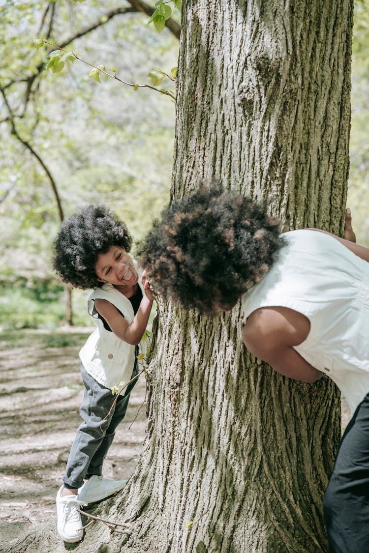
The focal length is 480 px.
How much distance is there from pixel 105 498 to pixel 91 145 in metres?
15.5

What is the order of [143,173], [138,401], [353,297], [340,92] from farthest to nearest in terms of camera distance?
[143,173], [138,401], [340,92], [353,297]

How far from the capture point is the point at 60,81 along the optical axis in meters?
9.58

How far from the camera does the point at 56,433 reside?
425 centimetres

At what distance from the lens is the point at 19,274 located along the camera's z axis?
16.5 metres

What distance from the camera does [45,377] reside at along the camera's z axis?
6.04 m

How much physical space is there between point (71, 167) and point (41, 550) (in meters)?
17.3

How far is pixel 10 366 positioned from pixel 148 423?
487 centimetres

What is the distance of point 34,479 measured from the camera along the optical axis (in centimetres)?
339

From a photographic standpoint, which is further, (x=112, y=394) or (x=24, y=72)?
(x=24, y=72)

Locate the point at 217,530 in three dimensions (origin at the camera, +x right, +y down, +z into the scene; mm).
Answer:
(136, 1038, 1976)

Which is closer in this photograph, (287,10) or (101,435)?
(287,10)

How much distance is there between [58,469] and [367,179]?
956cm

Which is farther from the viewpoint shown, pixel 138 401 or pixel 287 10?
pixel 138 401

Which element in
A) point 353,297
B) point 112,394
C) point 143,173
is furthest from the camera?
point 143,173

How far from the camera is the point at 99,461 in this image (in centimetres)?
274

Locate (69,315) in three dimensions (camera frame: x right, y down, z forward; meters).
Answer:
(-2.37, 0.81, 9.97)

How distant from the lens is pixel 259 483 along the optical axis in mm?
1966

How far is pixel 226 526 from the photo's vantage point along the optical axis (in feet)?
6.47

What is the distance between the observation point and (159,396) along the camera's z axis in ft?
7.41

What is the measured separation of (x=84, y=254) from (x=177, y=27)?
14.4 feet

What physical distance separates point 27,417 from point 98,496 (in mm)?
2394

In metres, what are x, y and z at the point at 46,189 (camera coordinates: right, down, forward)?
(-4.31, -2.71, 15.05)
